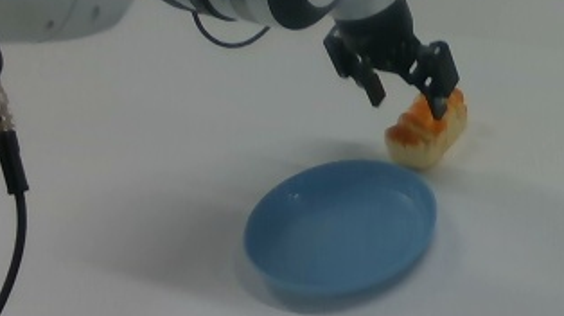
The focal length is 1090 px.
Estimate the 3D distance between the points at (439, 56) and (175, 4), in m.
0.26
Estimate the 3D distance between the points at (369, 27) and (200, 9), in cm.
16.7
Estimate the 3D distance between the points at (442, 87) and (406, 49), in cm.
5.5
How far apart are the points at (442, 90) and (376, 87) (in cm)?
10.8
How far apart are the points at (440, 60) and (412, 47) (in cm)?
3.3
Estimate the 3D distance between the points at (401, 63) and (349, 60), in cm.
9.5
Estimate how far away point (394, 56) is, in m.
1.11
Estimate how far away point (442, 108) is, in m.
1.15
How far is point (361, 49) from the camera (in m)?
1.08
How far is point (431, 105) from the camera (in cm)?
114.9
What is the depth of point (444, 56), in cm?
110.2
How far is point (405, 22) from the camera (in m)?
1.08
